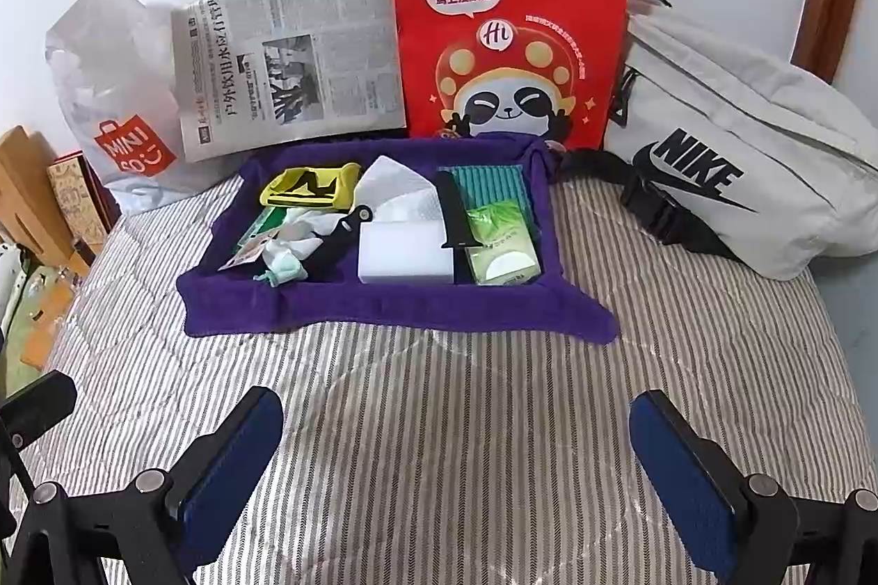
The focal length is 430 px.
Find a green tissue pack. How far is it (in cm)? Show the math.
Location: (508, 257)
Endpoints: (468, 255), (529, 236)
Span in the image = √((529 - 468)² + (255 - 236)²) = 64 px
Physical span ≈ 5.5 cm
Depth = focal length × physical span / span in the image = 430 × 5.5 / 64 = 37.0 cm
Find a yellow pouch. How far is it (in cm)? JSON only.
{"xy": [314, 188], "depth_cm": 42.2}
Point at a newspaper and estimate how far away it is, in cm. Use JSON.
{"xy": [287, 53], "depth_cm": 40.4}
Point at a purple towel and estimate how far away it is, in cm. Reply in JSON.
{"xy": [222, 301], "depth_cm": 34.9}
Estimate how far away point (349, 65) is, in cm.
41.7
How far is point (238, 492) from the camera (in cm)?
7.8
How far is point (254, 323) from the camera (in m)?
0.349
